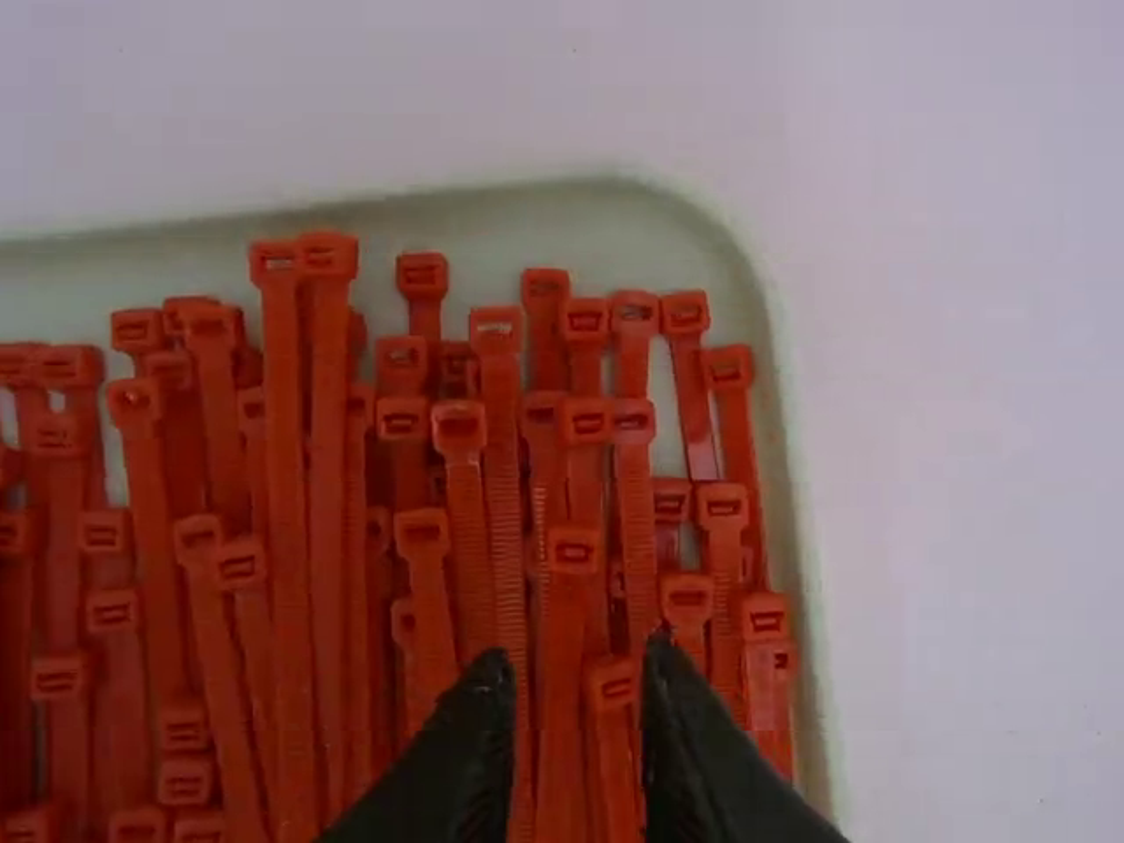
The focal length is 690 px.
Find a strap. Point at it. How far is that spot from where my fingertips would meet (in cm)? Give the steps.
Where the fingertips would meet: at (580, 677), depth ~ 9.5 cm
Strap: at (685, 311), depth ~ 13.2 cm
Forward = object depth - fingertip depth = 13.2 - 9.5 = 3.7 cm
Right of the fingertips ~ 2.0 cm
Down from the fingertips ~ -5.7 cm
Straight-line distance = sqrt(forward**2 + right**2 + down**2) = sqrt(3.7**2 + 2.0**2 + (-5.7)**2) = 7.1 cm
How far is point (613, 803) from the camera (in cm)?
12.4
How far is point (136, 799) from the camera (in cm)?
12.2
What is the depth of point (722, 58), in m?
0.142
